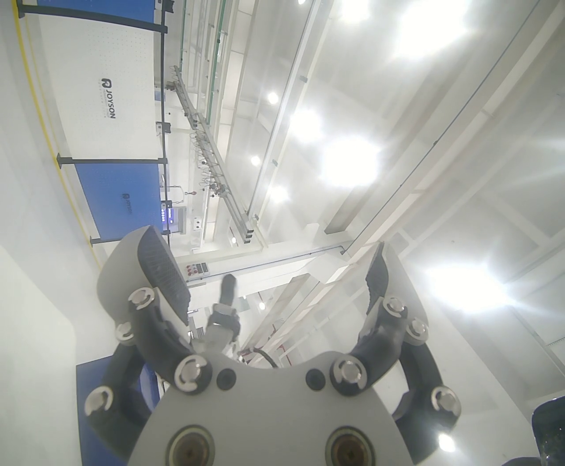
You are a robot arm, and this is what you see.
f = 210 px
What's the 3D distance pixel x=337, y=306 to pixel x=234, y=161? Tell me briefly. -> Looks like 5.51 m.
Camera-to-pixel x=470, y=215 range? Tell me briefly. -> Its depth is about 3.92 m.
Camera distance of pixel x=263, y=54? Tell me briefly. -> The camera is 4.57 m from pixel x=263, y=54.
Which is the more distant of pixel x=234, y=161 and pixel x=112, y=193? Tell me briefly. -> Pixel x=234, y=161 is further away.
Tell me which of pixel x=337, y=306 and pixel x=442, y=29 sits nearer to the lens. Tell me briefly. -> Should be pixel x=442, y=29.
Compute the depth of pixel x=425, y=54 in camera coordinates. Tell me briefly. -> Somewhere near 3.27 m.
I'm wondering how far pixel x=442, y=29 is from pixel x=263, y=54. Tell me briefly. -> Roughly 3.41 m in a straight line.
